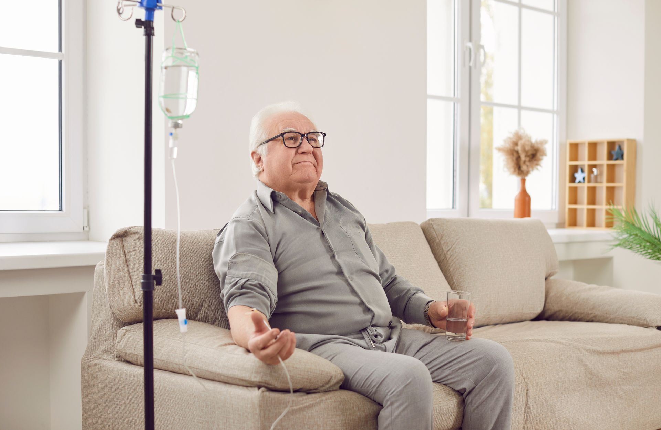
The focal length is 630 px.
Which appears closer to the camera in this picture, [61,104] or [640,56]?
[61,104]

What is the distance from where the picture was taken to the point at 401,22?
116 inches

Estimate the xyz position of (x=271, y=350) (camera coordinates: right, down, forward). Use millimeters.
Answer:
(-122, 280, 1298)

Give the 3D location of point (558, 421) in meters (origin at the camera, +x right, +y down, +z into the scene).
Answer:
(0.70, 0.63, 1.93)

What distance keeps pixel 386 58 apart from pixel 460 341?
5.15 feet

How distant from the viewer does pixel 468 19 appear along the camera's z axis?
3.85m

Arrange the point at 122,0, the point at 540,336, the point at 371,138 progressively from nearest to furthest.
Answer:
the point at 122,0, the point at 540,336, the point at 371,138

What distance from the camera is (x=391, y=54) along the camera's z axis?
2906 mm

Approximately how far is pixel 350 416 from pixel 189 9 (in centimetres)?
156

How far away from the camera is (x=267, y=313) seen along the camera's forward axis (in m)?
1.52

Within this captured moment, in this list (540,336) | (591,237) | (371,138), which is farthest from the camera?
(591,237)

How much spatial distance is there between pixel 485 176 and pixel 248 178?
203 cm

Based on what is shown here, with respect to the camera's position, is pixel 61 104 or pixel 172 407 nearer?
pixel 172 407

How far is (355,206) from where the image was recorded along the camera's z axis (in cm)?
279

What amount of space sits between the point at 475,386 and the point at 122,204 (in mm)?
1445

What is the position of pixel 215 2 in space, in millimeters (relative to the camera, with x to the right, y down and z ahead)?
(-427, -785, 2322)

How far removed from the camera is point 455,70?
3.84 meters

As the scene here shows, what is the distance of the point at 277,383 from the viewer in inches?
53.4

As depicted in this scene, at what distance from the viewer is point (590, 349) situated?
2.13 meters

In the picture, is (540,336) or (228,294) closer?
(228,294)

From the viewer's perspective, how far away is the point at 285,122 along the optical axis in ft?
6.10

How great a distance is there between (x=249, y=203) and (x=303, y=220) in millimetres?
162

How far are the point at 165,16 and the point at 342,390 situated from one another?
1444 mm
